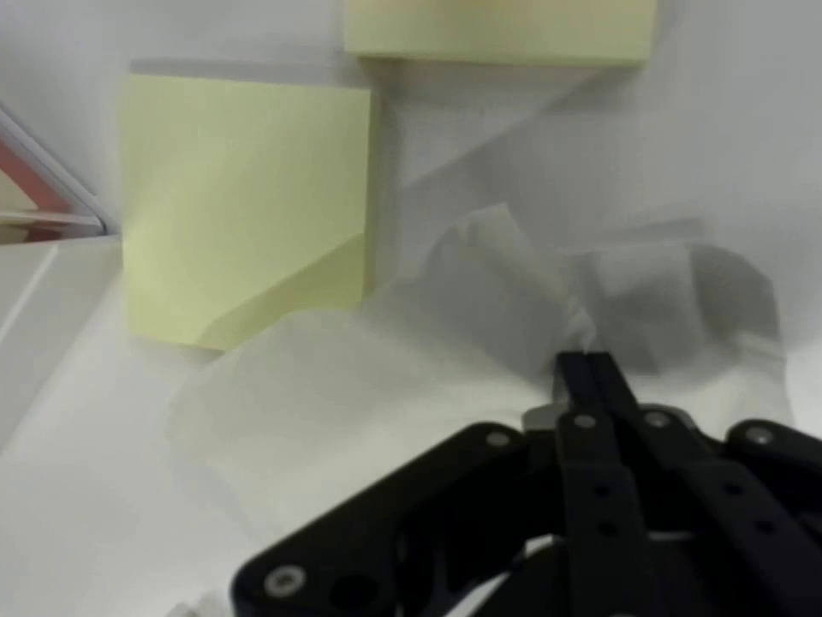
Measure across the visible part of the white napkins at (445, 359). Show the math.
True size ≈ 18.2 cm
Endpoints: (168, 424), (771, 285)
Apparent size = √((771 - 168)² + (424 - 285)²) = 619 px
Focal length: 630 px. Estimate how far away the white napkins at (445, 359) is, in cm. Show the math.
Depth = focal length · true size / apparent size = 630 · 18.2 / 619 = 18.5 cm
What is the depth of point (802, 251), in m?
0.156
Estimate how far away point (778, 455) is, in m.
0.115
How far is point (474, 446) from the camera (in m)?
0.117
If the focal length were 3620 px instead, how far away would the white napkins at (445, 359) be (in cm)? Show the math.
Depth = focal length · true size / apparent size = 3620 · 18.2 / 619 = 106.4 cm
